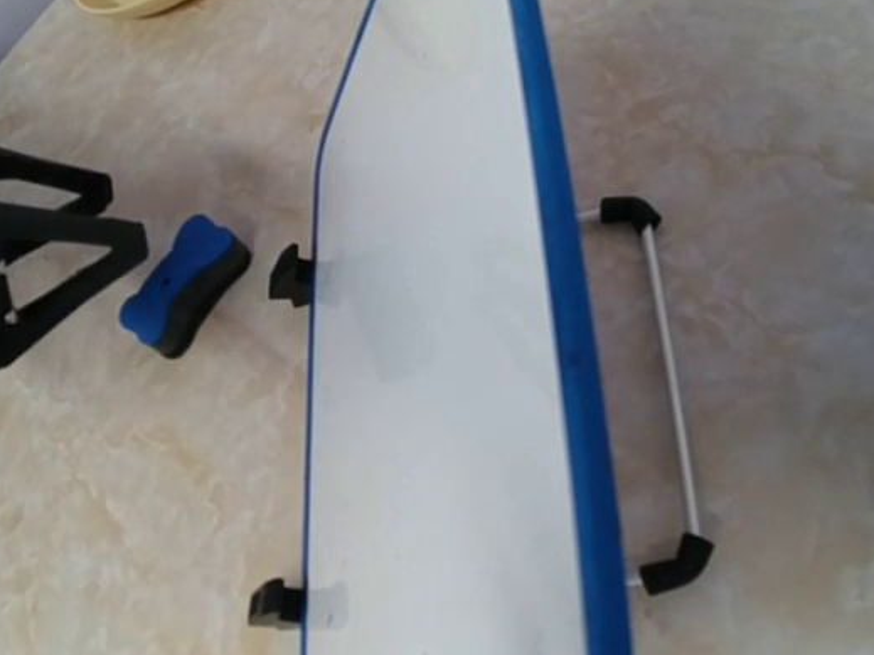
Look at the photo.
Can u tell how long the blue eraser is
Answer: 6.9 cm
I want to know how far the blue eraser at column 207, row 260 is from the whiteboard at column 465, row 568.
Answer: 28.5 cm
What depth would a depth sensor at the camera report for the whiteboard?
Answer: 16.1 cm
